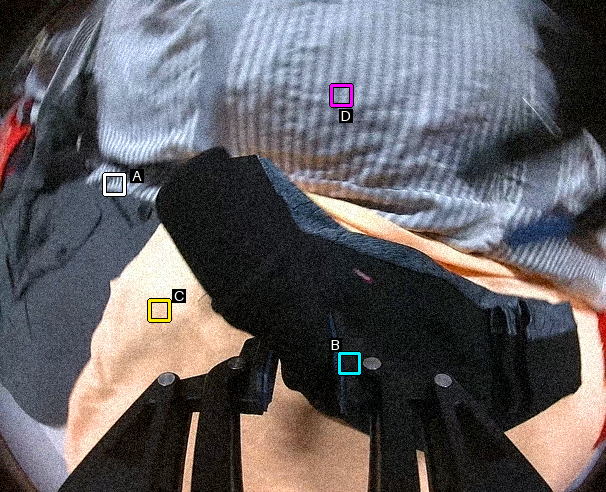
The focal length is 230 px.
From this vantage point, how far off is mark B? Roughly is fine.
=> 8 cm
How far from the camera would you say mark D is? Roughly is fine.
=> 21 cm
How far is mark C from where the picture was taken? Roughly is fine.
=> 19 cm
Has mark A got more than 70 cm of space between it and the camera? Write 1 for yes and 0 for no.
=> 0
